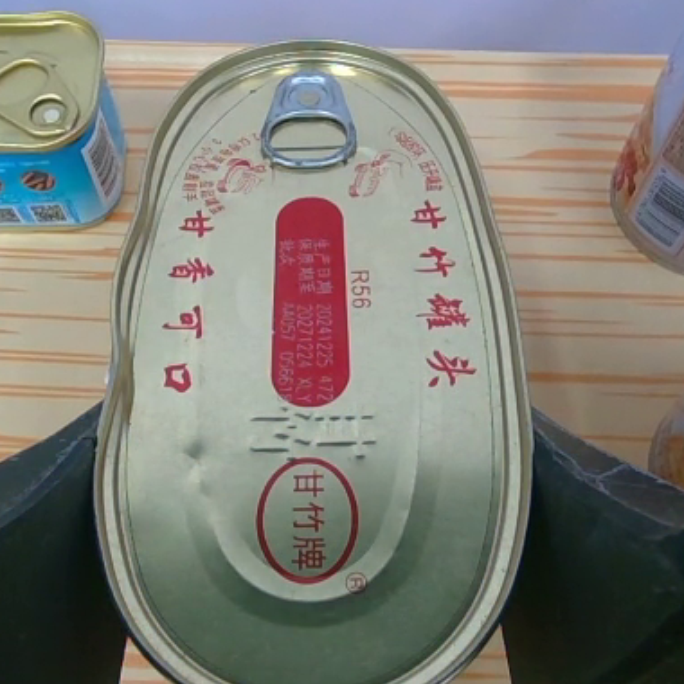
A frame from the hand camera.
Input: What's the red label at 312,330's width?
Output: 12 mm
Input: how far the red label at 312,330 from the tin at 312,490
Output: 27 mm
